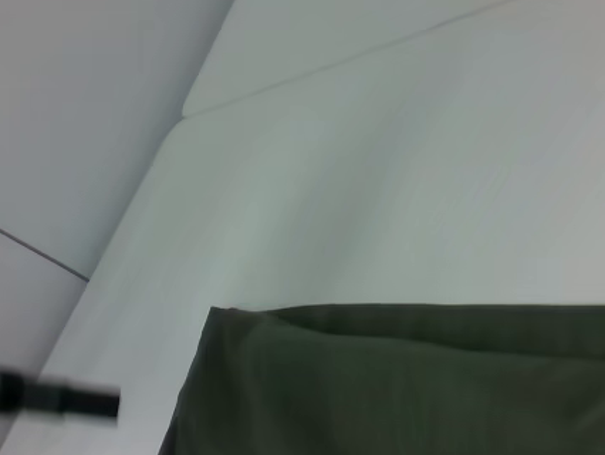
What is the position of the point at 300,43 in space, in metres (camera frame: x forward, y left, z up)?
(0.772, 0.002, 0.164)

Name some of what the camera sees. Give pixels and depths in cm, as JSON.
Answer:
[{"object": "shirt", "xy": [429, 450], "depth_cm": 38.5}]

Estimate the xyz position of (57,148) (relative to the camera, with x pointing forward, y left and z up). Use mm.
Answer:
(898, 258, 83)

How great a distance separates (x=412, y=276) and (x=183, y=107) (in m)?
0.533

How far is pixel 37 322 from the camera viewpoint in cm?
88.5

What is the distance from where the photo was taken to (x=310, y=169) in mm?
629

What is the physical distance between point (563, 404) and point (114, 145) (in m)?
0.678

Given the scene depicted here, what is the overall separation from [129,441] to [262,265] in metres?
0.165

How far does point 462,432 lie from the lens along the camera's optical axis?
14.87 inches

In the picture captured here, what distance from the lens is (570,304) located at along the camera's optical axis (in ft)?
1.228

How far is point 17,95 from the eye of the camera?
0.876m

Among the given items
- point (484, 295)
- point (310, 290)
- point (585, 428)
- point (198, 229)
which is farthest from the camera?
point (198, 229)

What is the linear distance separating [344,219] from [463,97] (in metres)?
0.105

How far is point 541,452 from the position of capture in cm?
34.7

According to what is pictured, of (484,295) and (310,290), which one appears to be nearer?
(484,295)

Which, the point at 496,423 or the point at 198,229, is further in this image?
the point at 198,229

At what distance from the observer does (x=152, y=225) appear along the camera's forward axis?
0.830 m

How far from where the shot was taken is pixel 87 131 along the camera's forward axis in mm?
917
